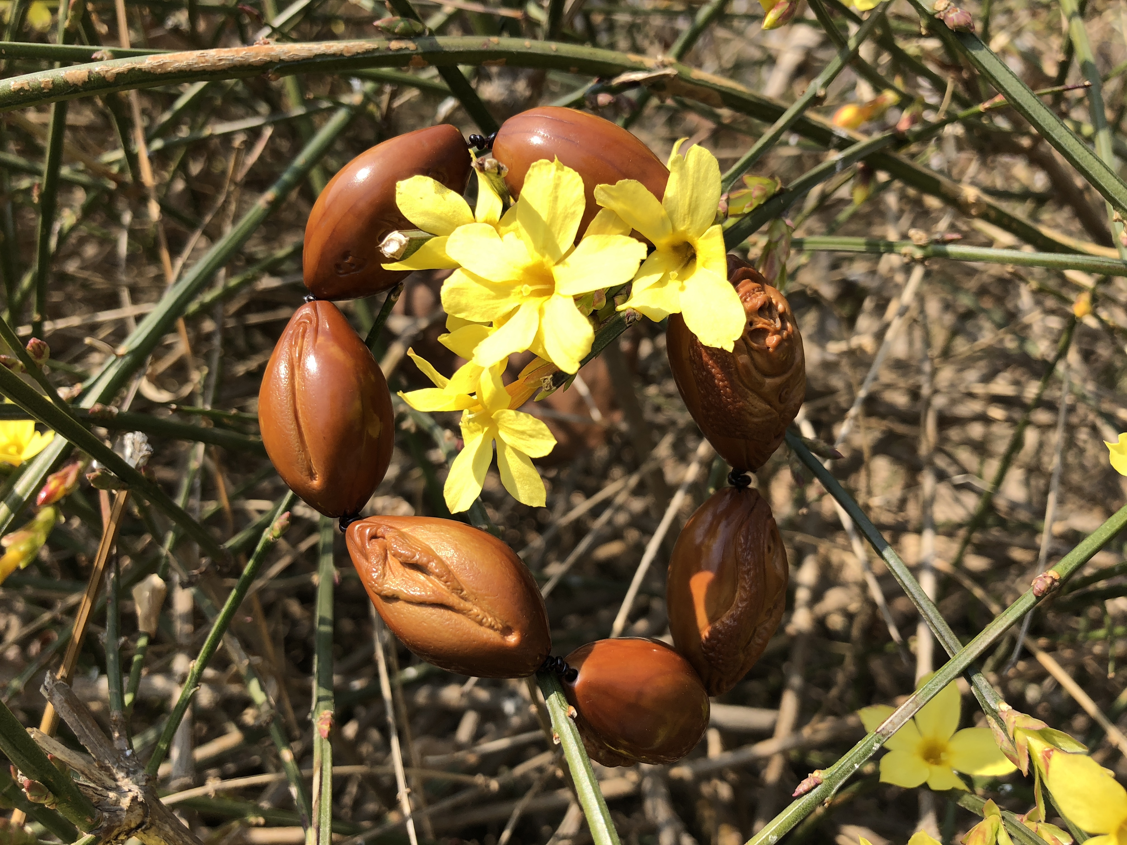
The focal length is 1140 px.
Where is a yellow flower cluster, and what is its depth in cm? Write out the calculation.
Pixel: (550, 291)
Edges: (411, 406), (716, 162)
Span in pixels = √((716 - 411)² + (406 - 162)²) = 391 px
Actual span ≈ 5.3 cm
Distance from the camera = focal length · actual span / span in pixels = 1140 · 5.3 / 391 = 15.5 cm
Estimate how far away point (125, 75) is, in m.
0.160
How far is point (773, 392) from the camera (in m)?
0.162
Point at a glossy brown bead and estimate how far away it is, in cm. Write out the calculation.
Pixel: (326, 412)
Edges: (310, 302), (341, 514)
Span in pixels = √((341 - 310)² + (514 - 302)²) = 214 px
Actual span ≈ 3.1 cm
Distance from the camera = focal length · actual span / span in pixels = 1140 · 3.1 / 214 = 16.5 cm
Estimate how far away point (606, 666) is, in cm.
16.1
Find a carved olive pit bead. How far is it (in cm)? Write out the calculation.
Pixel: (743, 375)
Edges: (736, 468), (750, 267)
Span in pixels = √((750 - 736)² + (468 - 267)²) = 201 px
Actual span ≈ 2.9 cm
Distance from the camera = focal length · actual span / span in pixels = 1140 · 2.9 / 201 = 16.4 cm
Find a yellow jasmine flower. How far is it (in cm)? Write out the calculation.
Pixel: (537, 269)
Edges: (476, 362), (582, 179)
Span in pixels = √((582 - 476)² + (362 - 179)²) = 211 px
Actual span ≈ 2.8 cm
Distance from the camera = focal length · actual span / span in pixels = 1140 · 2.8 / 211 = 15.1 cm
